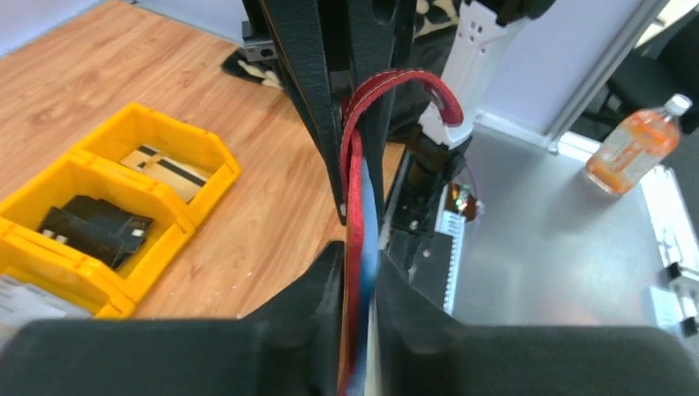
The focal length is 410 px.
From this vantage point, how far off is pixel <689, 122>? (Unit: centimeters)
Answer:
198.2 cm
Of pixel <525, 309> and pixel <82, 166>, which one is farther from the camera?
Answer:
Pixel <525, 309>
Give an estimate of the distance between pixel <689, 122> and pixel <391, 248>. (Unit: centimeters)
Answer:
217.6 cm
